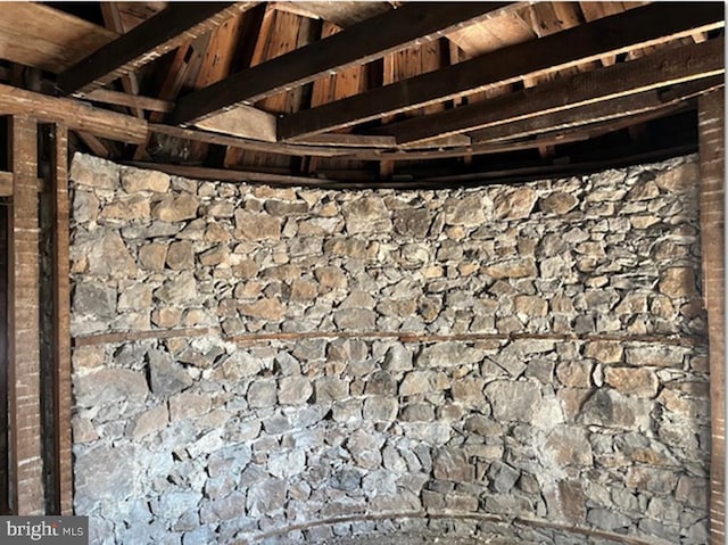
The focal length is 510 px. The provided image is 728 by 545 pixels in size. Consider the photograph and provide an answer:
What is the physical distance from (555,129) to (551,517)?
2547 millimetres

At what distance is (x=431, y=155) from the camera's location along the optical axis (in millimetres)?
3502

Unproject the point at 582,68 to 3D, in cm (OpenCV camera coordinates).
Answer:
(114, -106, 265)

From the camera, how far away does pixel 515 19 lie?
2.19 meters

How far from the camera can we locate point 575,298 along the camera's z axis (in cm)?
334

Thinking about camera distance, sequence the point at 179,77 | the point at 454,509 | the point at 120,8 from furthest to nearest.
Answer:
1. the point at 454,509
2. the point at 179,77
3. the point at 120,8

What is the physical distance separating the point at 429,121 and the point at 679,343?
6.43 feet

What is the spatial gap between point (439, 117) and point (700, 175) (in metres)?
1.48

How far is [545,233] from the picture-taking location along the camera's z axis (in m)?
3.45

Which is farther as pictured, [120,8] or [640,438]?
[640,438]

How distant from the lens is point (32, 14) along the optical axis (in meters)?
2.07

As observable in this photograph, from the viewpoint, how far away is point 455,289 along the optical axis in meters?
3.66

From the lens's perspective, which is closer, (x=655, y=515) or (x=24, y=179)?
(x=24, y=179)

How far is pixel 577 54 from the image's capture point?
2.13 m

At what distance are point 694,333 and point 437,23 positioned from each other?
2314mm

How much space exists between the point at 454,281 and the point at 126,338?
218cm

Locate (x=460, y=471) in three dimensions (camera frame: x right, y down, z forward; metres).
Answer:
(0.69, 1.42, 3.64)

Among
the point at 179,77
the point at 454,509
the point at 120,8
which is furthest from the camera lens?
the point at 454,509

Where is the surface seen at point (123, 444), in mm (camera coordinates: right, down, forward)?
(-1374, 981, 2904)

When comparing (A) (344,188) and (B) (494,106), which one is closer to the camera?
(B) (494,106)

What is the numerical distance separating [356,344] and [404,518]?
1310mm

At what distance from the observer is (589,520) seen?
329 cm

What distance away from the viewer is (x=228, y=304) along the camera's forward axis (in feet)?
11.1
